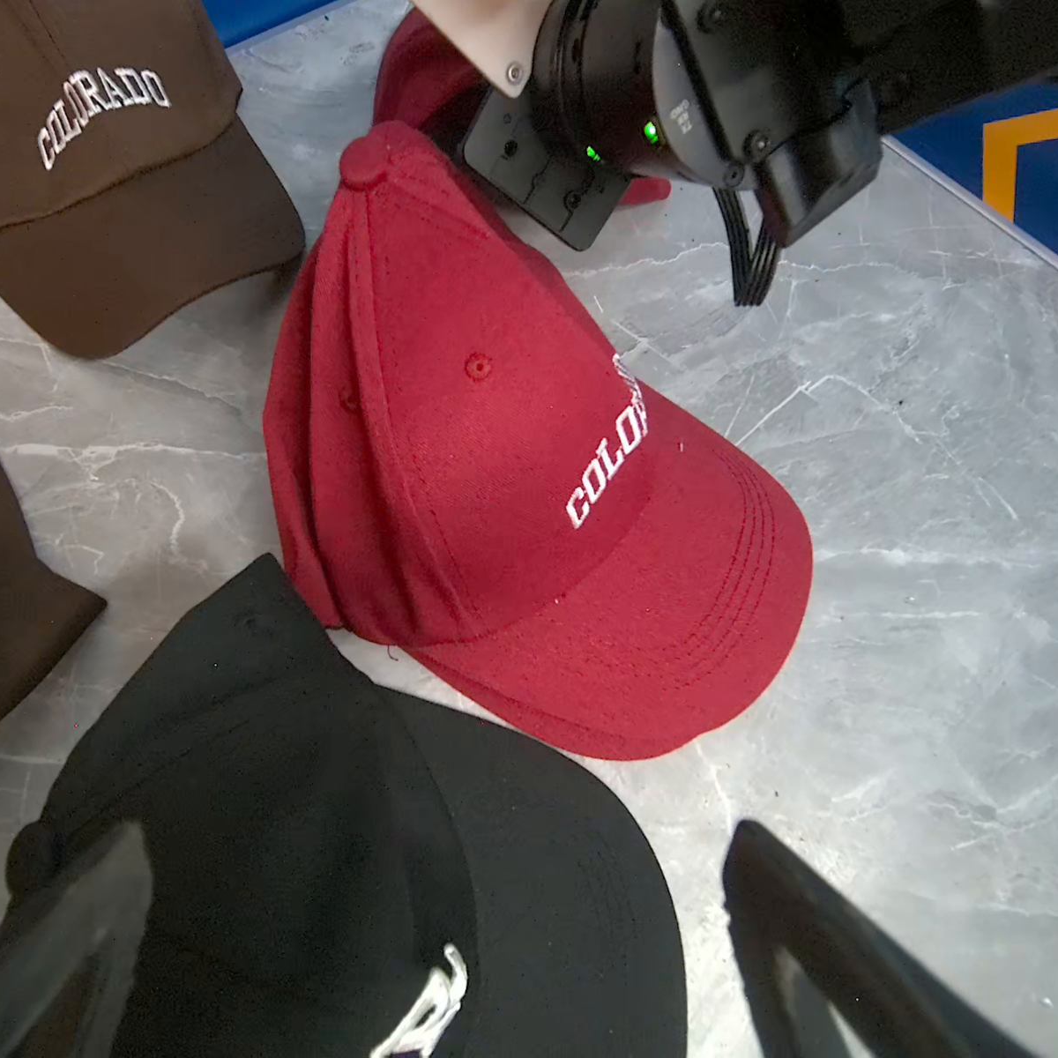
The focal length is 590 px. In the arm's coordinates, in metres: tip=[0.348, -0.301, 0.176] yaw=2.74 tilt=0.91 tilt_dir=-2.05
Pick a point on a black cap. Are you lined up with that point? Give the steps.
Black cap: at (411, 887)
Going straight down, the gripper lands at: (408, 833)
Error right in the image ≈ 0.000 m
Error up in the image ≈ -0.012 m
Image right, in the arm's axes = (cos(yaw), sin(yaw)) = (cos(2.74), sin(2.74)) = (-0.920, 0.391)
Image up, in the arm's axes = (-sin(yaw), cos(yaw)) = (-0.391, -0.920)
Move = error right · image right + error up · image up = 0.000 · (-0.920, 0.391) + (-0.012) · (-0.391, -0.920) = (0.005, 0.011) m
Goal = tip + move = (0.348, -0.301) + (0.005, 0.011) = (0.353, -0.290) m
Length of the move = √(0.005² + 0.011²) = 0.012 m
Lined up (within 0.02 m)? 0.012 < 0.02, so yes
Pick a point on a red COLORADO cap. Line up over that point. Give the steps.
Red COLORADO cap: at (523, 523)
Going straight down, the gripper lands at: (408, 833)
Error right in the image ≈ 0.035 m
Error up in the image ≈ 0.091 m
Image right, in the arm's axes = (cos(yaw), sin(yaw)) = (cos(2.74), sin(2.74)) = (-0.920, 0.391)
Image up, in the arm's axes = (-sin(yaw), cos(yaw)) = (-0.391, -0.920)
Move = error right · image right + error up · image up = 0.035 · (-0.920, 0.391) + 0.091 · (-0.391, -0.920) = (-0.068, -0.070) m
Goal = tip + move = (0.348, -0.301) + (-0.068, -0.070) = (0.280, -0.371) m
Length of the move = √((-0.068)² + (-0.070)²) = 0.098 m
Lined up already (within 0.02 m)? 0.098 ≥ 0.02, so no
